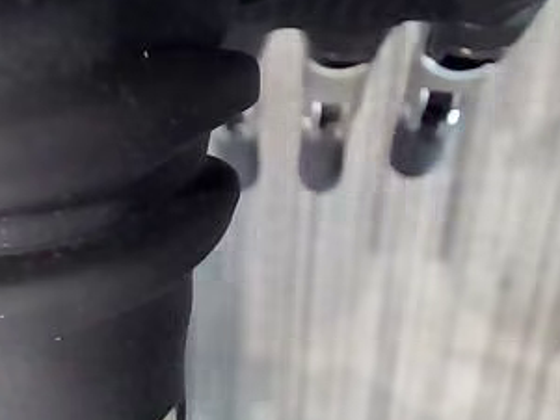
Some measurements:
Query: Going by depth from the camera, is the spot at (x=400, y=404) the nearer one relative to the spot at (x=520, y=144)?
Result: No
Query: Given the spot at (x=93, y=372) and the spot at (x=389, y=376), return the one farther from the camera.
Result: The spot at (x=389, y=376)
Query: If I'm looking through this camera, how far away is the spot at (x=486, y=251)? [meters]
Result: 0.586 meters
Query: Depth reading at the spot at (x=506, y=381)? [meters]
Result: 0.623 meters
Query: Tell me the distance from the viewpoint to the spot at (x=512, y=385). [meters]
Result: 0.622 meters
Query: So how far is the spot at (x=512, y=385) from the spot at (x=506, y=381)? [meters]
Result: 0.007 meters
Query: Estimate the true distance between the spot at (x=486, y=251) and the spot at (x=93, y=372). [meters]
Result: 0.573 meters
